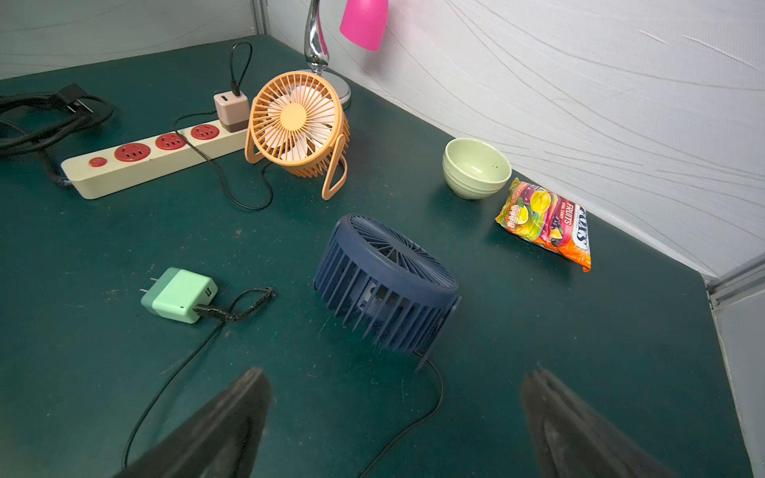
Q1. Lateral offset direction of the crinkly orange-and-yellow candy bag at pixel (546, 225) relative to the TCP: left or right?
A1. Right.

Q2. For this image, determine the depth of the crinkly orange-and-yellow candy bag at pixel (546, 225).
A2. Roughly 43 cm.

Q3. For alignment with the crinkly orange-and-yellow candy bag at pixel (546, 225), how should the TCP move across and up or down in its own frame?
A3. Right: 24 cm, down: 9 cm.

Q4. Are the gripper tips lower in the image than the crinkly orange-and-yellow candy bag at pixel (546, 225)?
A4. Yes.

